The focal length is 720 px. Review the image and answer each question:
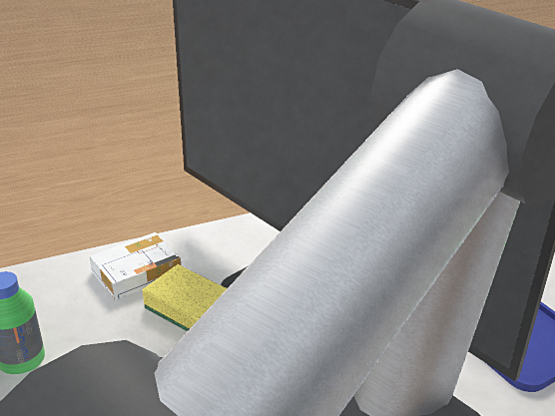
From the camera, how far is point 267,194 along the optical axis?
0.898 metres

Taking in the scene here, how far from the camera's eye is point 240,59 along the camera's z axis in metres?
0.838

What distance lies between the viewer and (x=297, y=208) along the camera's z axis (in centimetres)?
86.2

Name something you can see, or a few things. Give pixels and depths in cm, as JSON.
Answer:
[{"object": "sponge", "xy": [181, 296], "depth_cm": 87.0}]

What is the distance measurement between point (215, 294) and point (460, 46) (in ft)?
1.743

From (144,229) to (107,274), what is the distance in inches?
46.83

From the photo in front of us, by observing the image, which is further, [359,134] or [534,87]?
[359,134]

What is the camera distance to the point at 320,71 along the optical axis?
74.4 centimetres

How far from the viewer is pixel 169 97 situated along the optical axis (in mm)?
2837

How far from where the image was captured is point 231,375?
29.2cm

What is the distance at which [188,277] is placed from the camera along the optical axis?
0.900 m

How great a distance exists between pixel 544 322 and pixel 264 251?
634mm

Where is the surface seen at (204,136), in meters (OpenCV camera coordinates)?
(-0.097, -0.095, 0.957)

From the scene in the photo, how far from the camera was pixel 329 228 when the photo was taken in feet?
1.116

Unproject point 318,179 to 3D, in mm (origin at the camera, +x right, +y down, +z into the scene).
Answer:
(47, -33, 811)

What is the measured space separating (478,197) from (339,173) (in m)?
0.076
